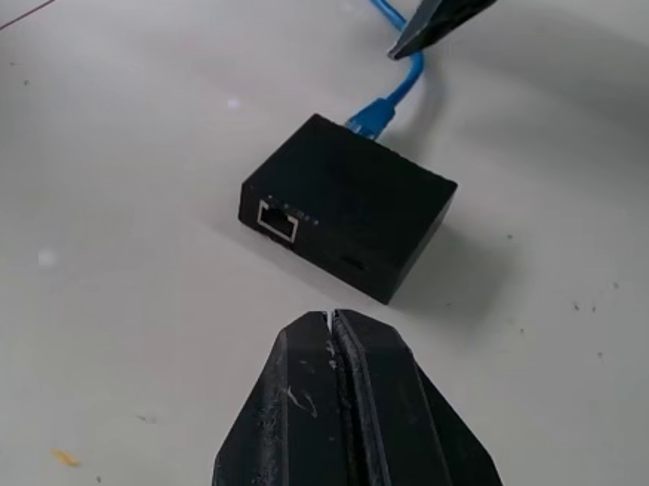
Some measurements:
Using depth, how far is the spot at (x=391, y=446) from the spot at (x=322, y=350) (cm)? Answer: Roughly 2.1 cm.
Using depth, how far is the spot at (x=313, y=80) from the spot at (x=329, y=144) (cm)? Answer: Roughly 5.8 cm.
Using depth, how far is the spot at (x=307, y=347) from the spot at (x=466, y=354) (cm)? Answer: Roughly 10.9 cm.
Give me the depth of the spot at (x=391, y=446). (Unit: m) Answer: About 0.063 m.
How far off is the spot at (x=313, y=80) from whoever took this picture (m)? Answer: Around 0.247 m.
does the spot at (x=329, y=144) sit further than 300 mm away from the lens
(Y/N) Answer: N.
